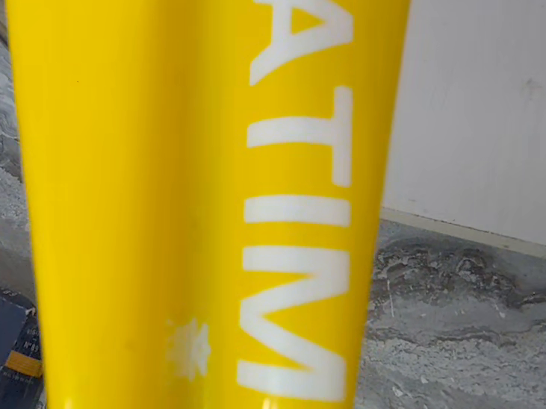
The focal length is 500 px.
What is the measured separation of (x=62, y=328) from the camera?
0.056 meters

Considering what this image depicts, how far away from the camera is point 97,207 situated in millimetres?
57

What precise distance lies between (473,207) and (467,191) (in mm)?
11

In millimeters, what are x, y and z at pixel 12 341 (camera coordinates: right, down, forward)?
(-204, 101, 358)

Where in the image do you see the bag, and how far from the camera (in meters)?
(193, 165), 0.064 meters

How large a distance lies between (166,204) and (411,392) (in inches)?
13.77

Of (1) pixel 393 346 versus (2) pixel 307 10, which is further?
(1) pixel 393 346

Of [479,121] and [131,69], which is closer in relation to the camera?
[131,69]

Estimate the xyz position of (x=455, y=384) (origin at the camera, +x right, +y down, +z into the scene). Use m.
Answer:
(0.120, 0.116, 0.370)

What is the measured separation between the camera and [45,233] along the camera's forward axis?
0.057 metres

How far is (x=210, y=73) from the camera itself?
63 mm

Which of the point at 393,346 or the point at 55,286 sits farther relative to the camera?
the point at 393,346

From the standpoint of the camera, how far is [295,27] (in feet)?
0.204

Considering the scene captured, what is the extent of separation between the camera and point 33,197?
5.8 cm

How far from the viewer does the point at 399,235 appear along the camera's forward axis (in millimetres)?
422

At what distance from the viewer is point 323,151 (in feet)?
0.204

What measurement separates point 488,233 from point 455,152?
0.190ft
